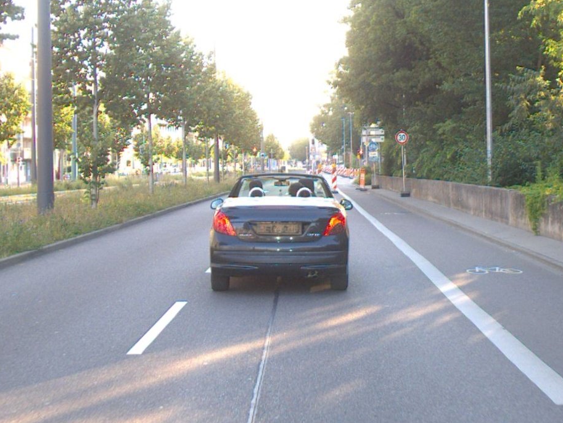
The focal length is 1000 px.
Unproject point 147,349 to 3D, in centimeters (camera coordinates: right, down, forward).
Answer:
(-112, 110, 855)

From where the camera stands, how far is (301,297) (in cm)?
1165

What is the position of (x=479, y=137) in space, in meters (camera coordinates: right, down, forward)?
(6.46, -2.28, 32.04)

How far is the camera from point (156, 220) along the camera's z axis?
1096 inches

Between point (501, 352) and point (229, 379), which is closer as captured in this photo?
point (229, 379)

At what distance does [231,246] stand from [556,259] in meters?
5.78

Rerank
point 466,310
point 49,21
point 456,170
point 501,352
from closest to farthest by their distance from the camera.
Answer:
1. point 501,352
2. point 466,310
3. point 49,21
4. point 456,170

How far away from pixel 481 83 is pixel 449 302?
2152 centimetres

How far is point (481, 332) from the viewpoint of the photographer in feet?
29.8

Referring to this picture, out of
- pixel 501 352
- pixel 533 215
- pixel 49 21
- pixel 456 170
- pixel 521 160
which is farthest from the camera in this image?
pixel 456 170

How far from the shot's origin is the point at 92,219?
23242 mm

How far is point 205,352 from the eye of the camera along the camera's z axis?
8.33 metres

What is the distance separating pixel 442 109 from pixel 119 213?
2017cm

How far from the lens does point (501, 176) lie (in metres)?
28.5

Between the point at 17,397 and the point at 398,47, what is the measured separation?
3816 centimetres

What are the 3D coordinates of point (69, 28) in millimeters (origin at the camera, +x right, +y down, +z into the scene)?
(-5548, -4586, 26491)

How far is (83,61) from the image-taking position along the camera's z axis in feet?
89.5

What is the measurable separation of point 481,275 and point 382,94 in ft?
149

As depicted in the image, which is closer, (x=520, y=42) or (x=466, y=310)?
(x=466, y=310)

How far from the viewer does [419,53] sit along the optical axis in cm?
4697

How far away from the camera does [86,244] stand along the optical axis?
19.4 m

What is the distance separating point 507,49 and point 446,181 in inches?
244

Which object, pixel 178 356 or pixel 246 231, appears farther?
pixel 246 231
